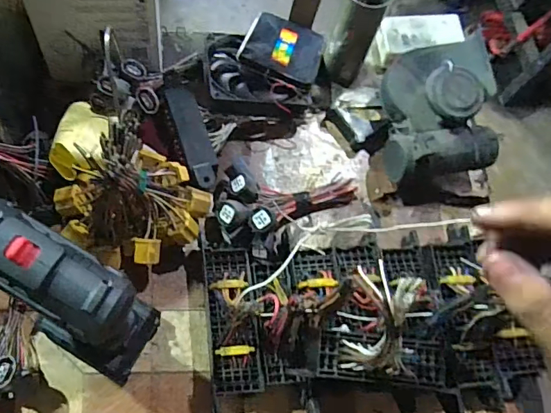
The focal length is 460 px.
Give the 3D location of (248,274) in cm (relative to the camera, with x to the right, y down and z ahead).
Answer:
(-3.0, 6.8, 45.8)

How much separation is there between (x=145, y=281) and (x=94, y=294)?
0.679ft

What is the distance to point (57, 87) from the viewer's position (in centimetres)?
53.0

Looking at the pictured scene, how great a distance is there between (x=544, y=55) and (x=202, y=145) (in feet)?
5.004

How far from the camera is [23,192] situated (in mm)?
469

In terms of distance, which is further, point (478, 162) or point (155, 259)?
point (478, 162)

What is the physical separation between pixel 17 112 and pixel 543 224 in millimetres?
488

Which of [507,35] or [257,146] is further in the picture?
[507,35]

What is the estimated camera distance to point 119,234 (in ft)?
1.456

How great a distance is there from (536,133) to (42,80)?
178.6 centimetres

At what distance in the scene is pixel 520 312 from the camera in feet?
0.702

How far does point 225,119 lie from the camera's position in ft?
1.781

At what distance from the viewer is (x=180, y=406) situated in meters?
0.434

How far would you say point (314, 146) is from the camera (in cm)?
58.1

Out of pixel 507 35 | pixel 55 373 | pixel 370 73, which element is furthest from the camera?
pixel 507 35

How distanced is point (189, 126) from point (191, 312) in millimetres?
204

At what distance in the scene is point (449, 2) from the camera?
6.373 feet

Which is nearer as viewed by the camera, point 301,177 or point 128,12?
point 128,12

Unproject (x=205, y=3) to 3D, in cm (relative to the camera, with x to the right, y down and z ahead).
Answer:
(-26.8, -74.1, 169.3)

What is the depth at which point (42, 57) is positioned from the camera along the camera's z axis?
49.8 cm

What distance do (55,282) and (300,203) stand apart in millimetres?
312

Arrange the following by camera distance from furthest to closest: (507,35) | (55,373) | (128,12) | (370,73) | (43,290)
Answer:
(507,35) > (370,73) > (128,12) > (55,373) > (43,290)

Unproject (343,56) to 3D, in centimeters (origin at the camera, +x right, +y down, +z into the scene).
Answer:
(7.7, -18.2, 59.2)
